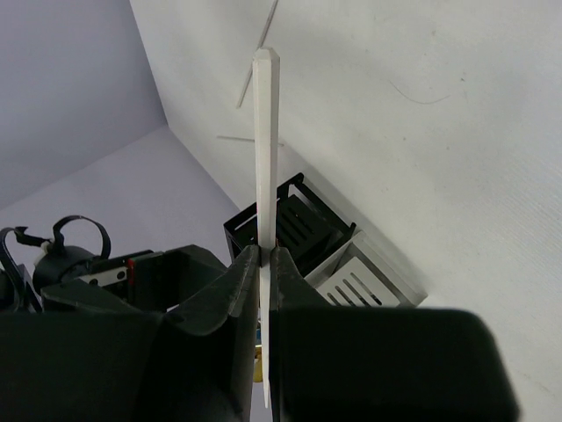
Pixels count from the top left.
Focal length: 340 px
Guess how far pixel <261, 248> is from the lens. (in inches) Roughly 5.5 in
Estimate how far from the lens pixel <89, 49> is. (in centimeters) Roughly 68.1 cm
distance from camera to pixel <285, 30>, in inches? Roughly 13.0 in
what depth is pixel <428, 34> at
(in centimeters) Roughly 22.3 cm
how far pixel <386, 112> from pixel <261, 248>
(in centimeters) Roughly 20.5 cm
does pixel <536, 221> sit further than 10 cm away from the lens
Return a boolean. True
